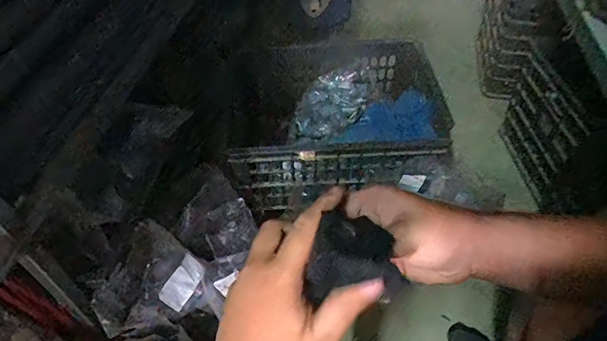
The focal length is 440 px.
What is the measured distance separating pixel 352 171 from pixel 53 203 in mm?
526

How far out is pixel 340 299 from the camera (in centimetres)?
28.8

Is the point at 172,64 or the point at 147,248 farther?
the point at 172,64

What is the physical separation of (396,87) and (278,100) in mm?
322

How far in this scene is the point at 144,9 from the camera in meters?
0.804

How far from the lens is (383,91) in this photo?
117.0 cm

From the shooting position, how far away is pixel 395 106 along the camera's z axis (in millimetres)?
1036

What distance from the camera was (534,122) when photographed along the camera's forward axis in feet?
3.202

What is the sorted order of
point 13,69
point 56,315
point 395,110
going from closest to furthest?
point 13,69, point 56,315, point 395,110

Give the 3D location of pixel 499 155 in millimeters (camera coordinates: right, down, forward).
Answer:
(526, -41, 1173)

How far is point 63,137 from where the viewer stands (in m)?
0.684

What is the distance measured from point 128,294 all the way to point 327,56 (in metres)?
0.713

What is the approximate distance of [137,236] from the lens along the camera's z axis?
0.730 meters

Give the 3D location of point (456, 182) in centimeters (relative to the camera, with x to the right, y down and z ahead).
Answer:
(29.1, 2.3, 83.0)

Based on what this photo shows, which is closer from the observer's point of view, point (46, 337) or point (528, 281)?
point (528, 281)

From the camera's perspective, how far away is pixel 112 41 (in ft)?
2.437

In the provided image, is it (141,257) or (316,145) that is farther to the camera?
(316,145)

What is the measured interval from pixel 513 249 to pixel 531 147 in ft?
2.628

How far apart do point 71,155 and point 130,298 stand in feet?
0.800

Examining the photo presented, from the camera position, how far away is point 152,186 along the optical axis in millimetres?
766

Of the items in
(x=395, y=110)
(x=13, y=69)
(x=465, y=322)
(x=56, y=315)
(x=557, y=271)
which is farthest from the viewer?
(x=395, y=110)

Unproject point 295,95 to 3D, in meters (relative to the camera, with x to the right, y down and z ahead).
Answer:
(-0.020, -0.188, 1.090)

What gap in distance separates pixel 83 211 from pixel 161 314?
20.4 cm
